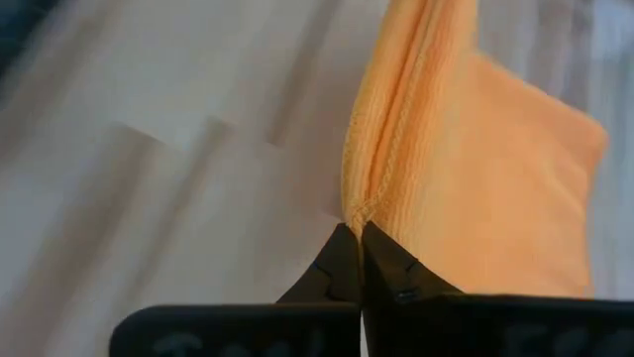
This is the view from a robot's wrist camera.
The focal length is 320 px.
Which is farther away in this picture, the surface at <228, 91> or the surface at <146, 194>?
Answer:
the surface at <228, 91>
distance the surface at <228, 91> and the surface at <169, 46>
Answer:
0.044 m
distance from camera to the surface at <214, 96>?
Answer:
0.199 m
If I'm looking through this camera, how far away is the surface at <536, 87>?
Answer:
0.293 m
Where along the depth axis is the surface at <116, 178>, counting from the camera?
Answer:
0.172 m
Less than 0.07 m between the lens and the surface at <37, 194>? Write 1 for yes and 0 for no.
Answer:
0
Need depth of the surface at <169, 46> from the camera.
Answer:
0.197 m
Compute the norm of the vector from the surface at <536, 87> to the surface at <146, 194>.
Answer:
0.332 m
